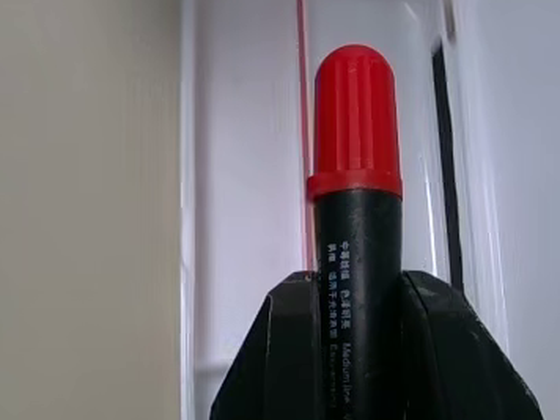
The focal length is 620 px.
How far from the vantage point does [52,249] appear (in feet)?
0.600

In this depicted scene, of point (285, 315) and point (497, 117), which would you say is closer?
point (285, 315)

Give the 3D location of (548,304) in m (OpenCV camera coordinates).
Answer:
(0.075, 0.026, 0.167)

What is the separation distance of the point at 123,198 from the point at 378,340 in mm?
105

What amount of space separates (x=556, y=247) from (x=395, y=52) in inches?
3.31

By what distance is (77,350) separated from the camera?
0.176 meters

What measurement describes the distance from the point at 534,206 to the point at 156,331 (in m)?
0.115

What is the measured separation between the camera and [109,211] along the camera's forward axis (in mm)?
188

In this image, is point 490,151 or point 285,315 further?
point 490,151

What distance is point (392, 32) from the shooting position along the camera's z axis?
0.692ft

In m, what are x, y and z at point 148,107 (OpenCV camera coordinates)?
(-0.041, -0.031, 0.198)

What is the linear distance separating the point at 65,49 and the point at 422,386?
158 mm

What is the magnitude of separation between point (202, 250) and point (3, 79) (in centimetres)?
8.0

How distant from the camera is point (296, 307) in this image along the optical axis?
0.342 ft

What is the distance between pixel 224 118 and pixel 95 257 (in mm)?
57

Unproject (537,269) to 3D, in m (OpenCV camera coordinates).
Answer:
(0.073, 0.017, 0.172)

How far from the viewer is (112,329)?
17.9 cm

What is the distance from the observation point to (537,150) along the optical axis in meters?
0.178

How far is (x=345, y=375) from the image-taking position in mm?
109

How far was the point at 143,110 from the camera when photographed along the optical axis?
19.7 centimetres
